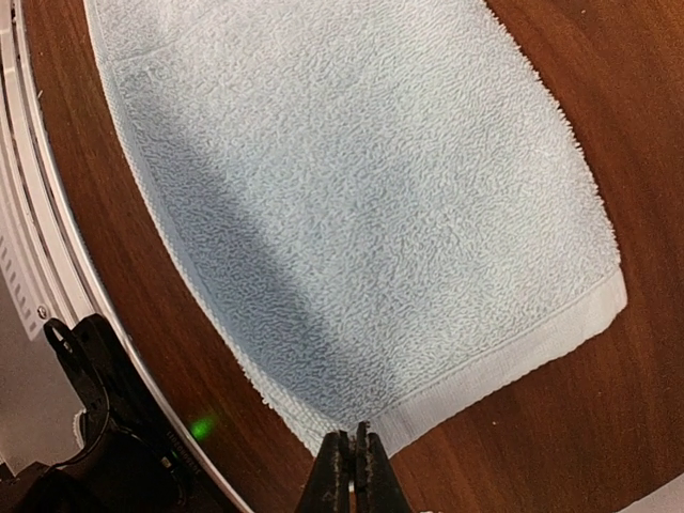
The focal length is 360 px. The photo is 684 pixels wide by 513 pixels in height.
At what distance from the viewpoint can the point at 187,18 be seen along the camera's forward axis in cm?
13.2

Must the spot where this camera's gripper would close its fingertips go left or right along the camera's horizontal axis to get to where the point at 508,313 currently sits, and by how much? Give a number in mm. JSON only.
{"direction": "right", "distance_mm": 60}

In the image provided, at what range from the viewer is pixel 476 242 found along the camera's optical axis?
127 millimetres

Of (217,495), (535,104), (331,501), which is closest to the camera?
(331,501)

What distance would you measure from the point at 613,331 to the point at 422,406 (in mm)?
87

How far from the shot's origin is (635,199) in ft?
0.36

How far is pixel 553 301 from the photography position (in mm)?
125

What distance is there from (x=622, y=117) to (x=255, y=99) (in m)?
0.14

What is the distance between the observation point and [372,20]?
118 mm

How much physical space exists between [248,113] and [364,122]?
0.05 meters

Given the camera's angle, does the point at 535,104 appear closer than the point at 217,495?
Yes

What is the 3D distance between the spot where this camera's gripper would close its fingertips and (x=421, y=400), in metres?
0.05

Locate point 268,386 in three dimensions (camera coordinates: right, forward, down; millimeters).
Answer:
(-31, 136, 53)

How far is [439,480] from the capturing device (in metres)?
0.15

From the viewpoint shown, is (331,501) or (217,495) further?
(217,495)

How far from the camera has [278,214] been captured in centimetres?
13.4

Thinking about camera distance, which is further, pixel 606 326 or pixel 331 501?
pixel 606 326

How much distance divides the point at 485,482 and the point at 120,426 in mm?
216

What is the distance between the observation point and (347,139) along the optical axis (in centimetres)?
12.8

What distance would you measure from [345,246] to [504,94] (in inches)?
3.26

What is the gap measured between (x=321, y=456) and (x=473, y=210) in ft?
0.32

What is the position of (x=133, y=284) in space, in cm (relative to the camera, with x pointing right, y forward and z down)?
(-11.6, 17.2, 1.6)

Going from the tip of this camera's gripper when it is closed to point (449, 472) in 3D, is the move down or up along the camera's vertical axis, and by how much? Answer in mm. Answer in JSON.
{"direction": "down", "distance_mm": 51}

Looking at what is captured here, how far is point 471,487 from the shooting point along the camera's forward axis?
0.15 metres

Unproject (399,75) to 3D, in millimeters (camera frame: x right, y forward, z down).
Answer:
(19, 121, -66)

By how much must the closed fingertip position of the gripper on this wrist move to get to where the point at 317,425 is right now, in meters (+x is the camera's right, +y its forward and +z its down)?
(-0.013, 0.041, 0.014)

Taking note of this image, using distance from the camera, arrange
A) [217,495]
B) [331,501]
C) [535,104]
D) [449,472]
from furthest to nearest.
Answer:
[217,495] > [449,472] > [535,104] > [331,501]
